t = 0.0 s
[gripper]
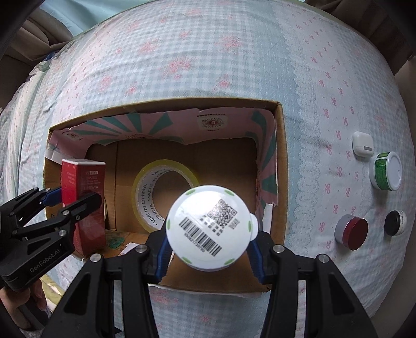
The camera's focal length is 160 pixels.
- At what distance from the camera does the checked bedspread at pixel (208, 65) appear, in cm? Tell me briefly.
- Roughly 21.5 centimetres from the viewpoint.
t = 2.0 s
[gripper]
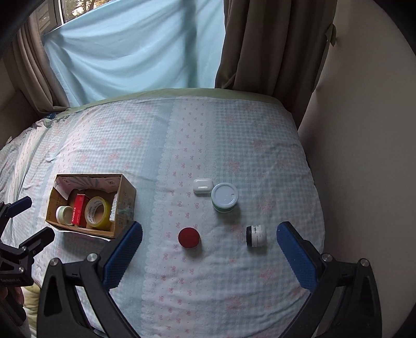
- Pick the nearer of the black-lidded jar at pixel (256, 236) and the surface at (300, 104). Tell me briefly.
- The black-lidded jar at pixel (256, 236), by the look of it.
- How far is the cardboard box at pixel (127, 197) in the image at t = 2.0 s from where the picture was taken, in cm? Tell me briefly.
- 39.5 centimetres from the camera.
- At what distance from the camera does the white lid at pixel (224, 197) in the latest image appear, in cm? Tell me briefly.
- The camera is 39.5 centimetres from the white lid at pixel (224, 197) in the latest image.
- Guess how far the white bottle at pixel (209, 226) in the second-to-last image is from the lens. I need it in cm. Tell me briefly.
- Around 8.2 centimetres.
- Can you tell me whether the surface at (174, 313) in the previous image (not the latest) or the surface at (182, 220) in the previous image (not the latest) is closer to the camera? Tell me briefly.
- The surface at (182, 220) in the previous image (not the latest) is closer to the camera.
